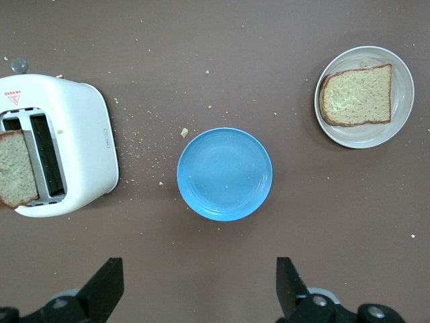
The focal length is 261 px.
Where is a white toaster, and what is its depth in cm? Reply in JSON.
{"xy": [74, 134], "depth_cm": 40.1}
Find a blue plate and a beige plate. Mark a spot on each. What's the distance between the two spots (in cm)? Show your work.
Blue plate: at (225, 173), depth: about 55.7 cm
Beige plate: at (403, 94), depth: about 51.5 cm
Offset in the image plane: about 38.9 cm
Depth offset = 55.7 - 51.5 = 4.2 cm
Total distance = sqrt(offset in the image plane^2 + depth offset^2) = sqrt(38.9^2 + 4.2^2) = 39.1 cm
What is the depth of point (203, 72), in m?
0.53
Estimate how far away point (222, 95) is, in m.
0.54
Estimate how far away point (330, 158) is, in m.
0.56
